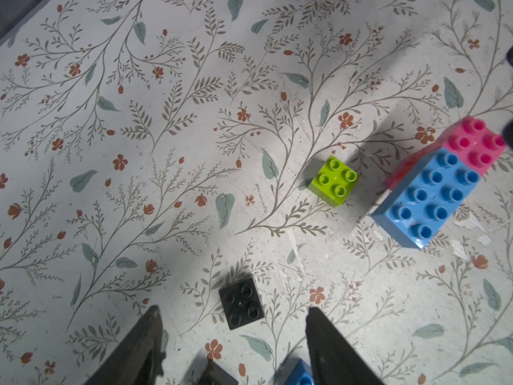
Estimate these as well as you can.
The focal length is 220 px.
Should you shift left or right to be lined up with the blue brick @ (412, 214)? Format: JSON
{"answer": "right"}

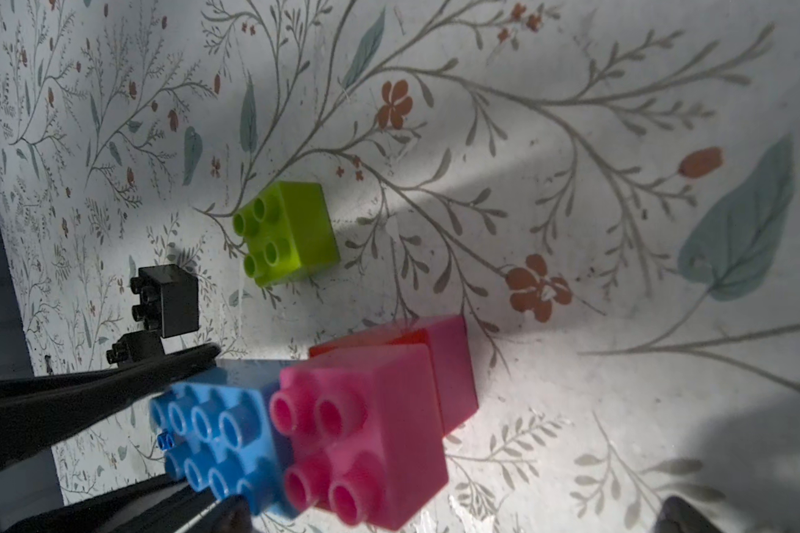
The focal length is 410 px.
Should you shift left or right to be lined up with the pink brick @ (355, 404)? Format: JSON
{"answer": "left"}

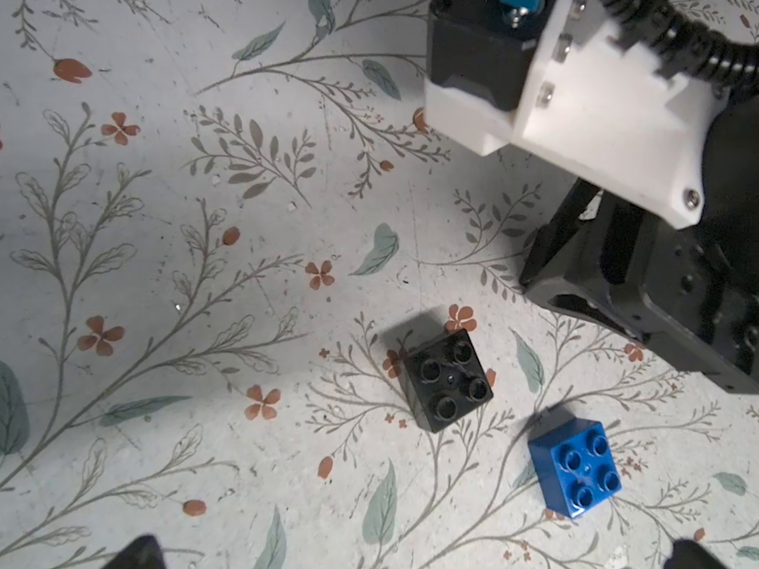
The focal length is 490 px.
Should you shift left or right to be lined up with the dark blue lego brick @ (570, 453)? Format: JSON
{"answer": "right"}

